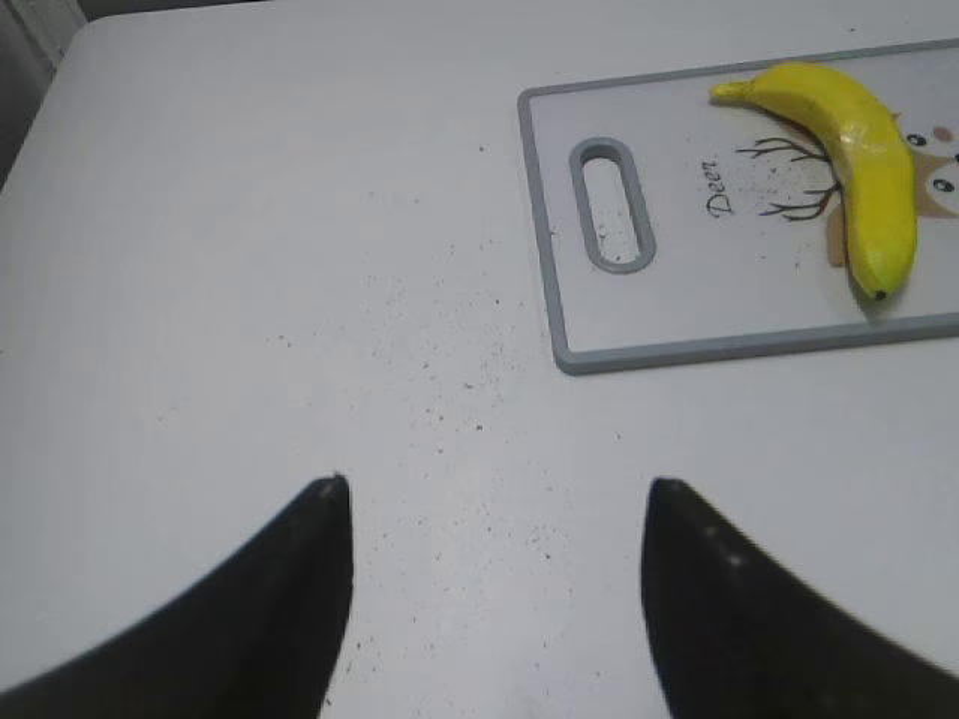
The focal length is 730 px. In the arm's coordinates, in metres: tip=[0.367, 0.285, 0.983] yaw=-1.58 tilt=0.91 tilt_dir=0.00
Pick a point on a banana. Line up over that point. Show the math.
Banana: pixel (814, 96)
Where the gripper would land: (498, 696)
Offset right in the image ≈ 0.190 m
Offset up in the image ≈ 0.321 m
Image right, in the arm's axes = (cos(yaw), sin(yaw)) = (cos(-1.58), sin(-1.58)) = (-0.009, -1.000)
Image up, in the arm's axes = (-sin(yaw), cos(yaw)) = (1.000, -0.009)
Move = offset right × image right + offset up × image up = 0.190 × (-0.009, -1.000) + 0.321 × (1.000, -0.009) = (0.319, -0.193) m
New position = tip + move = (0.367, 0.285) + (0.319, -0.193) = (0.686, 0.092) m
Distance to move = √(0.319² + (-0.193)²) = 0.373 m
Lined up already (within 0.02 m)? 0.373 ≥ 0.02, so no
